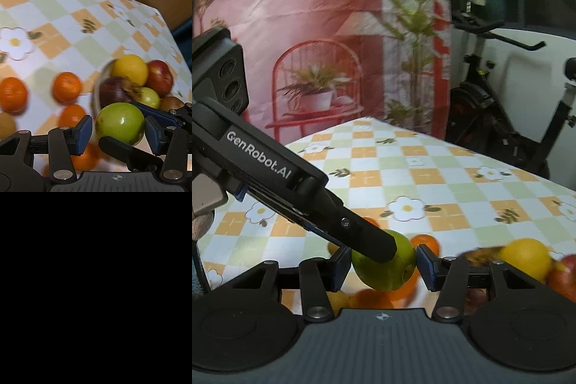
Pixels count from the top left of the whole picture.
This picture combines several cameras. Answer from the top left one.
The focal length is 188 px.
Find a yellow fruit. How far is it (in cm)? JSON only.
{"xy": [130, 69], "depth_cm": 26.7}
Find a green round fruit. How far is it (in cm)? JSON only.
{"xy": [120, 123], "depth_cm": 14.3}
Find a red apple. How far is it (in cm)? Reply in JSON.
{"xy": [159, 76], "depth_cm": 29.8}
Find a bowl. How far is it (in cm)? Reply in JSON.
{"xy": [96, 90], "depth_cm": 23.8}
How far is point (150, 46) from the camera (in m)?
0.461
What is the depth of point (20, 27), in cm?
23.1
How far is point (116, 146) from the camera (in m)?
0.125
